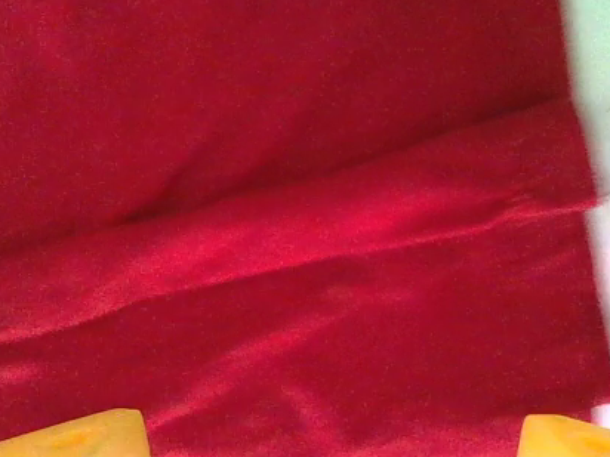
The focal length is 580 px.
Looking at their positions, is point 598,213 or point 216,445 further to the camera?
point 216,445

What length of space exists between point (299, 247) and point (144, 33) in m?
0.09

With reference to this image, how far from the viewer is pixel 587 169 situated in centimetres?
16.6

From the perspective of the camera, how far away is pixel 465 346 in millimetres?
191

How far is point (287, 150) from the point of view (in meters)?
0.19

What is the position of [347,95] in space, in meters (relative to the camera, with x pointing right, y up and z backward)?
(0.014, 0.042, -0.184)

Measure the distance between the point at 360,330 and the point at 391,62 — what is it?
0.289ft

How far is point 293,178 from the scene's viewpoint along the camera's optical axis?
7.54 inches

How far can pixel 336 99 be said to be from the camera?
0.18m

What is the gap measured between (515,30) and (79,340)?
18.1 centimetres

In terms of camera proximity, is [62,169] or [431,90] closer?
[431,90]

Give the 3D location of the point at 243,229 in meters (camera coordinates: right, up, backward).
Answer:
(-0.019, 0.000, -0.184)

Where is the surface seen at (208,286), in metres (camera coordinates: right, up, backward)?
(-0.033, -0.020, -0.203)

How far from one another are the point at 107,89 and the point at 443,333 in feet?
0.45

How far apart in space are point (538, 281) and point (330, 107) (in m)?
0.09

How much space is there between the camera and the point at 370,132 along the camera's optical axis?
185 millimetres

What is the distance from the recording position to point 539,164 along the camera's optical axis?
16.7cm

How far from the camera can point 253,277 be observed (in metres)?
0.20

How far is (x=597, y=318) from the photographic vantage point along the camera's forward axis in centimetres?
18.6

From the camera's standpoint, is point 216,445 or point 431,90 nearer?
point 431,90
